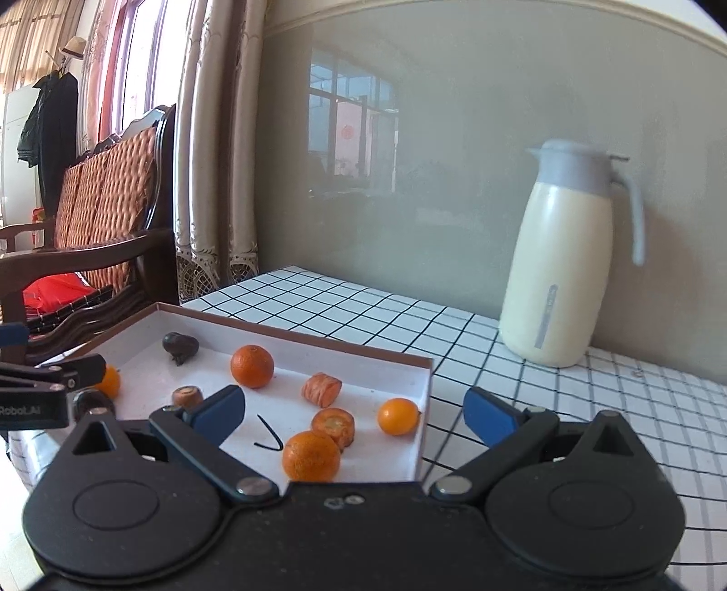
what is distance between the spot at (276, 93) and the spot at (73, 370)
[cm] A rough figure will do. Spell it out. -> sixty-nine centimetres
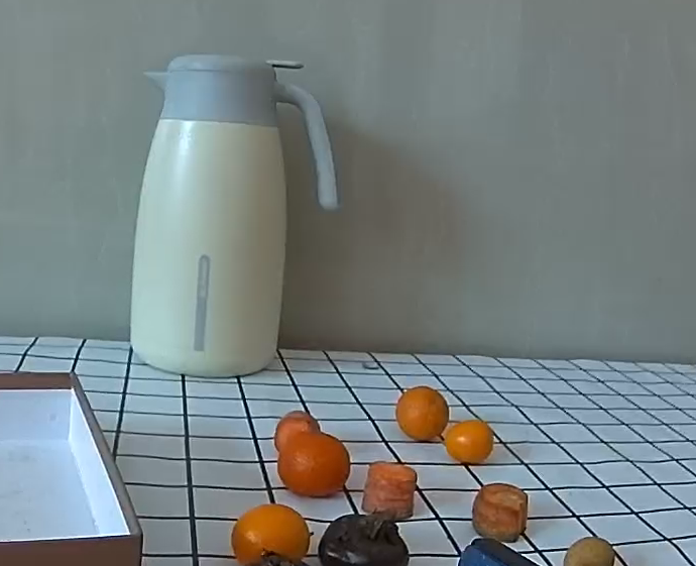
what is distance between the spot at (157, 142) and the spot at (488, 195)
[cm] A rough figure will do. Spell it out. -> thirty-six centimetres
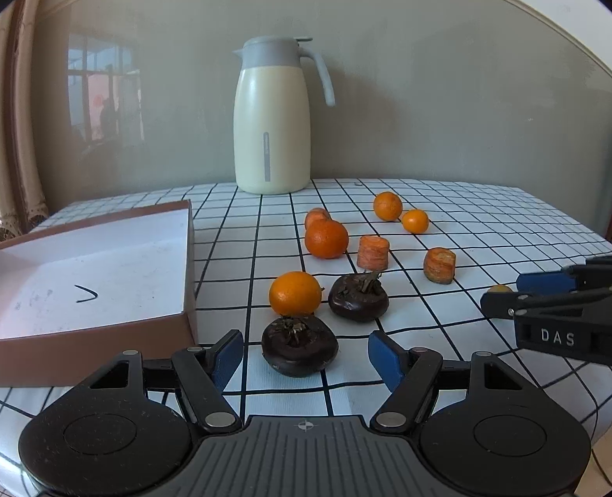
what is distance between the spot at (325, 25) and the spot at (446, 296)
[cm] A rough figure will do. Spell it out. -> fifty-five centimetres
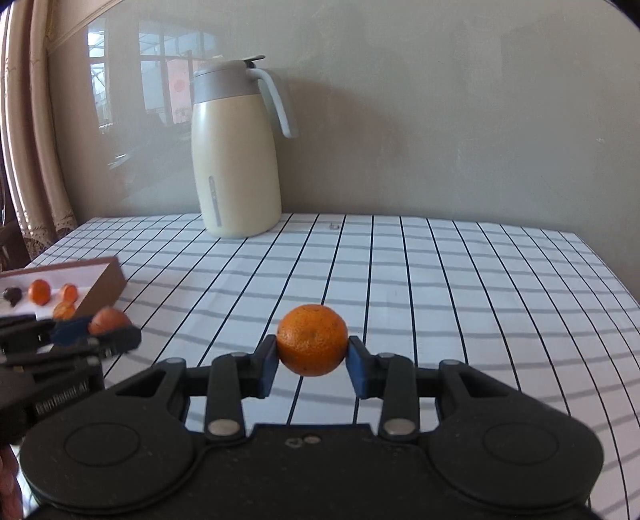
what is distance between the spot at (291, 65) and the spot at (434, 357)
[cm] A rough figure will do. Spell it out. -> forty-eight centimetres
